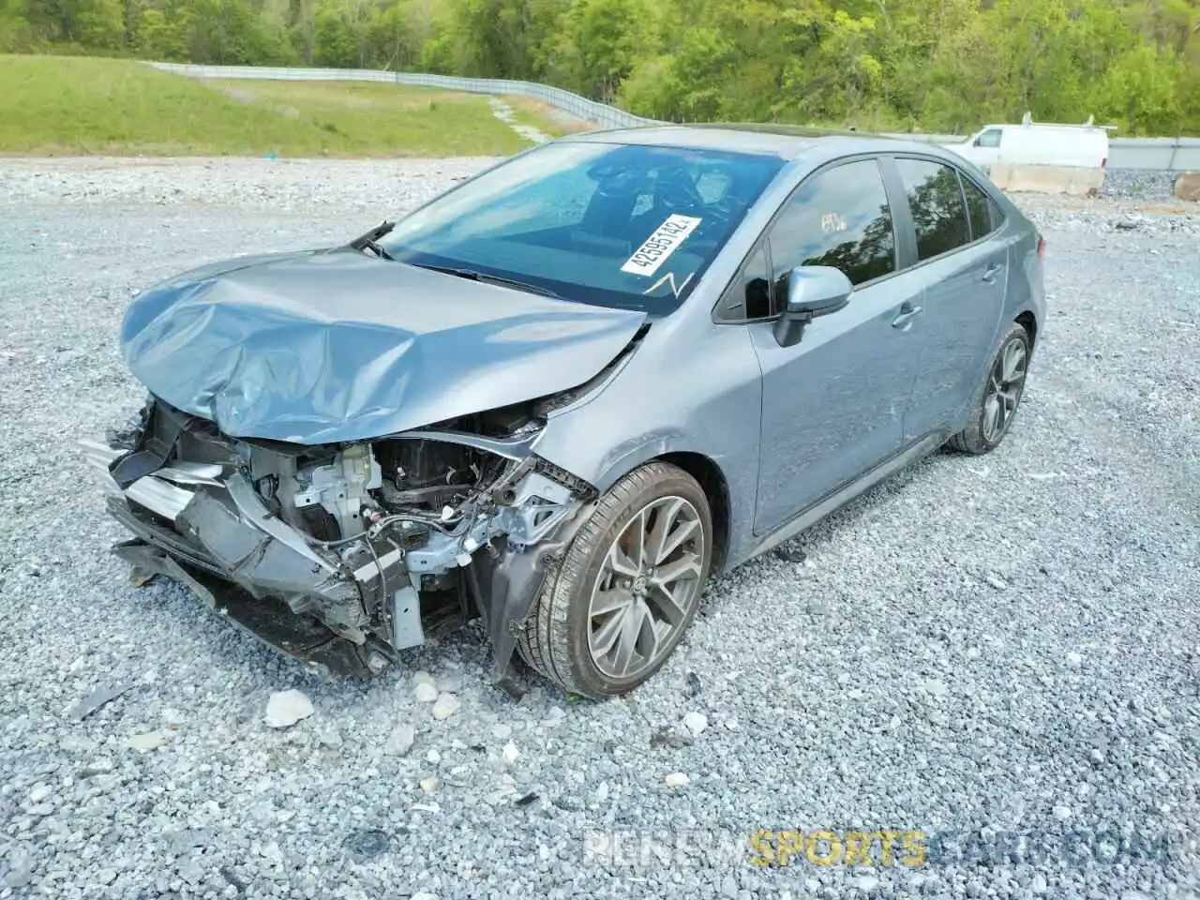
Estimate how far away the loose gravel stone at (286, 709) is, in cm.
309.0
